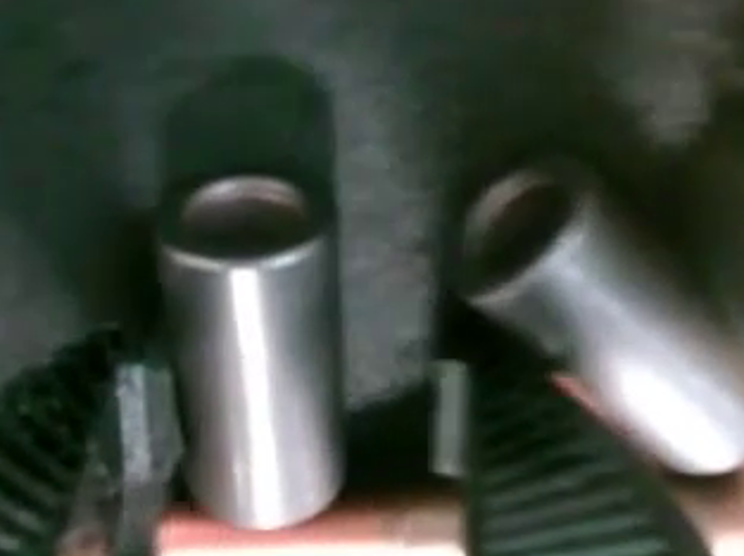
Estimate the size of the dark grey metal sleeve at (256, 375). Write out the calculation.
Real size ≈ 3.7 cm
Opposite edges: (240, 176), (269, 527)
Size in pixels = √((269 - 240)² + (527 - 176)²) = 352 px
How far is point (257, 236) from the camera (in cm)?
9.9
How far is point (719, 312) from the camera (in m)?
0.109
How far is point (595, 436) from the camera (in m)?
0.100
